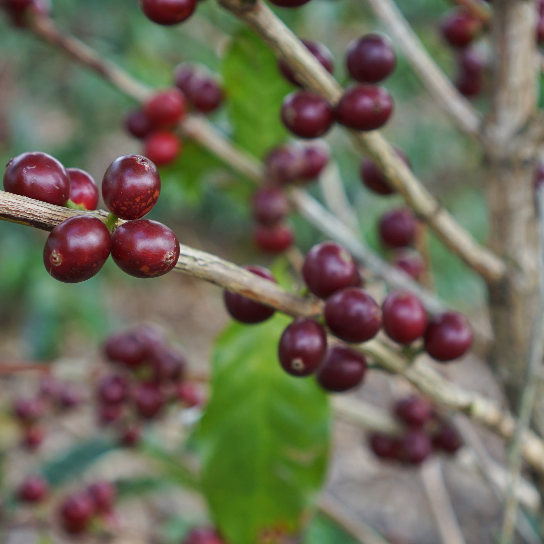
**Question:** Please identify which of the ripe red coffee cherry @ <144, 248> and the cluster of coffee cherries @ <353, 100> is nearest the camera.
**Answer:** The nearer one is the ripe red coffee cherry.

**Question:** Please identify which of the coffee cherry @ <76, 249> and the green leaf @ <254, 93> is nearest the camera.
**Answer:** The nearer one is the coffee cherry.

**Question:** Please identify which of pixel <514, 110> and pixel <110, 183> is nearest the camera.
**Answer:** The nearer one is pixel <110, 183>.

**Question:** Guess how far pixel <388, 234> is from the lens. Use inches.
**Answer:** I'd estimate 13.4 inches.

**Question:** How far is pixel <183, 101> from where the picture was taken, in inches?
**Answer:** Looks like 13.0 inches.

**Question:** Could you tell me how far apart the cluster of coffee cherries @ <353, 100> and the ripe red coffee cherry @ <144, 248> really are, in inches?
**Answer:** 3.3 inches or so.

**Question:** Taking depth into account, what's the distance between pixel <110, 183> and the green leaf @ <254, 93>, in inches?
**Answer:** Best guess: 7.1 inches.

